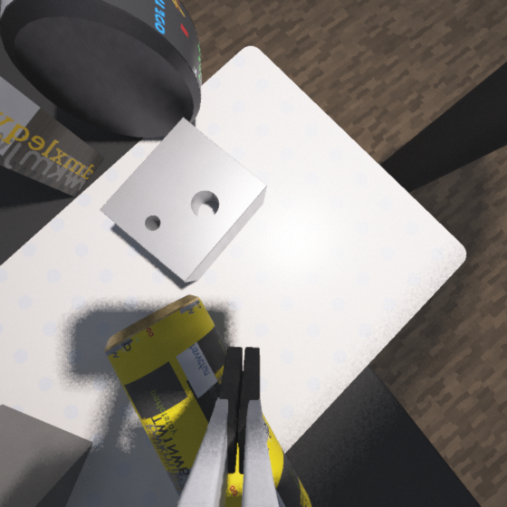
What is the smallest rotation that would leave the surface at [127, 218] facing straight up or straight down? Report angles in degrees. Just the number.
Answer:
0
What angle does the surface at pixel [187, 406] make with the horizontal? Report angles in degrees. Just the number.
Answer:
14
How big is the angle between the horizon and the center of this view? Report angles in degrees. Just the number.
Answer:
86
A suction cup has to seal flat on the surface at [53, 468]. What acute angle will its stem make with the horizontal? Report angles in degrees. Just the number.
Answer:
0
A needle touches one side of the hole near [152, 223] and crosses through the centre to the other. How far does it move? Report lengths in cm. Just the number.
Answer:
0.9
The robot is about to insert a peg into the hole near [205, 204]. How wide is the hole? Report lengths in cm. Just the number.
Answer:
1.6
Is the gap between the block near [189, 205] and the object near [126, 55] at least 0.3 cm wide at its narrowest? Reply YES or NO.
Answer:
YES.
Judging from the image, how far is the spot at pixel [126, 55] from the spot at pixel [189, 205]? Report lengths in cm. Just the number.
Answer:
6.8
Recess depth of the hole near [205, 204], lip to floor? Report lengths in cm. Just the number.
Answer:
1.9
